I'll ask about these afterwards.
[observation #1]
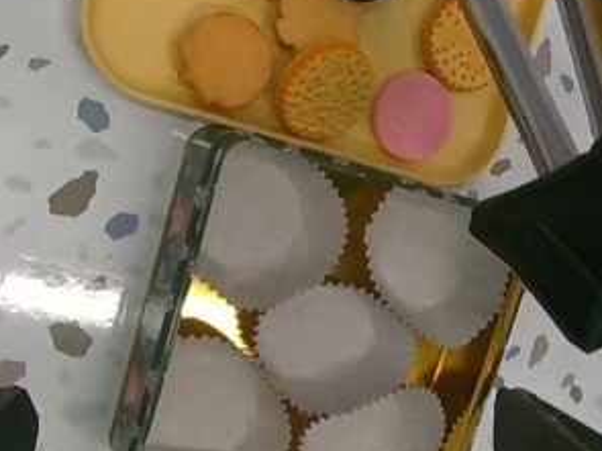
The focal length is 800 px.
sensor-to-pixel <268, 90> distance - 372 mm
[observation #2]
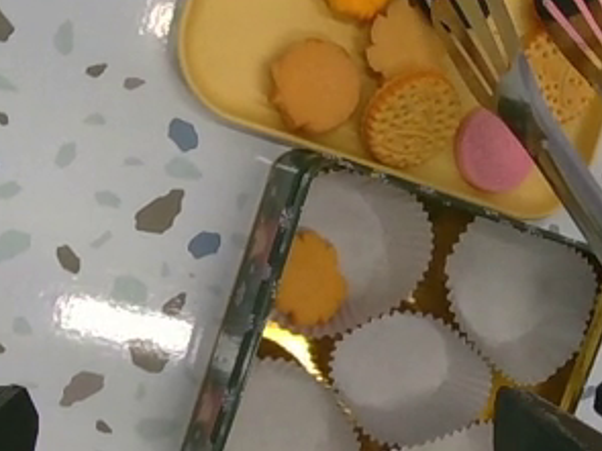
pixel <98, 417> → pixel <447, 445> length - 172 mm
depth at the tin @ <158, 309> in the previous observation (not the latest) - 346 mm
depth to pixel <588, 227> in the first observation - 257 mm
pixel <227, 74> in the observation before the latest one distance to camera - 353 mm
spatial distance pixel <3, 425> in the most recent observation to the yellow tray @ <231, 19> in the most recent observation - 257 mm
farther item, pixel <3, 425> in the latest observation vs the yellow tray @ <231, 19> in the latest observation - the yellow tray @ <231, 19> in the latest observation
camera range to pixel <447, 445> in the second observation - 396 mm
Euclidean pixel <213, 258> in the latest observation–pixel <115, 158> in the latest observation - 64 mm
